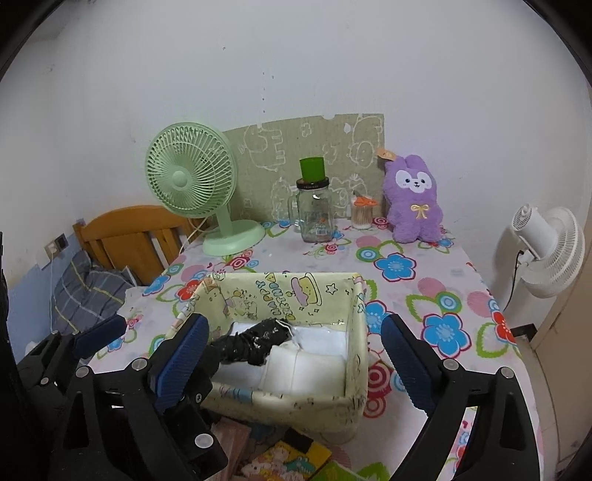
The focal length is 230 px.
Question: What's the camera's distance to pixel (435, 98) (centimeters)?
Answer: roughly 39.5 centimeters

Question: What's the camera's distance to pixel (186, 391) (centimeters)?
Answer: roughly 8.1 centimeters

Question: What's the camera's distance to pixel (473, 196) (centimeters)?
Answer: roughly 50.0 centimeters

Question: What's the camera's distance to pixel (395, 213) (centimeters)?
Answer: roughly 46.6 centimeters

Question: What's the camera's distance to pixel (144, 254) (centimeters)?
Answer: roughly 81.3 centimeters

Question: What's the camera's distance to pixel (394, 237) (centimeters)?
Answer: roughly 47.6 centimeters

